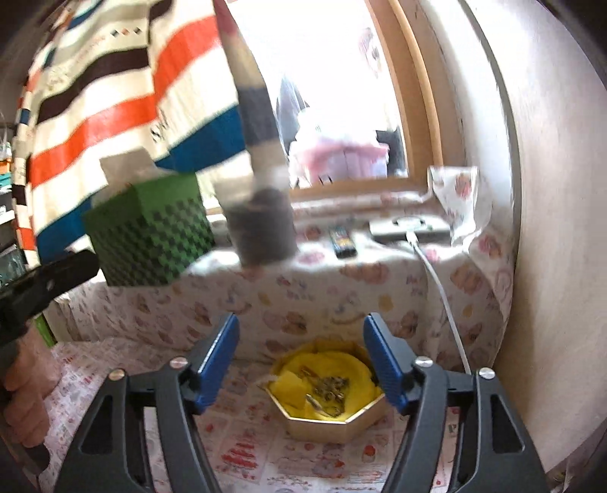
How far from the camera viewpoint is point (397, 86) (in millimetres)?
272

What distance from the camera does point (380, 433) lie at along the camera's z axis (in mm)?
171

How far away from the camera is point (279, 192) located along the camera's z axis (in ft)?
0.80

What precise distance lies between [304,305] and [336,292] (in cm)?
4.0

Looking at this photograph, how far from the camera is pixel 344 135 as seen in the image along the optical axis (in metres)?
0.36

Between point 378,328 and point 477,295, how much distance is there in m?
0.19

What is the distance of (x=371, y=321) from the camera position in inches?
4.06

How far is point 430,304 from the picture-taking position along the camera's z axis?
0.21 metres

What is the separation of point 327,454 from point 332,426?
0.132ft

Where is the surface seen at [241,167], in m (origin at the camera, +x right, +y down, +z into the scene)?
(-0.076, -0.111, 0.269)

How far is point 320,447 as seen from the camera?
0.531 ft

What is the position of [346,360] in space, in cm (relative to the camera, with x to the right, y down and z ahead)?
(5.1, 12.1, 24.5)

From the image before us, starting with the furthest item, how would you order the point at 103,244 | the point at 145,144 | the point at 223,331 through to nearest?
the point at 145,144 → the point at 103,244 → the point at 223,331

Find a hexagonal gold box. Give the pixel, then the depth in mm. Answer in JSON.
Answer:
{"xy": [326, 424], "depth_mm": 154}

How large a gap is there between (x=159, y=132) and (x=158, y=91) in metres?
0.10

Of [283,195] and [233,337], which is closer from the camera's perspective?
[233,337]

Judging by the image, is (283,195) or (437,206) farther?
(437,206)

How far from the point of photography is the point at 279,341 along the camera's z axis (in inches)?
10.96
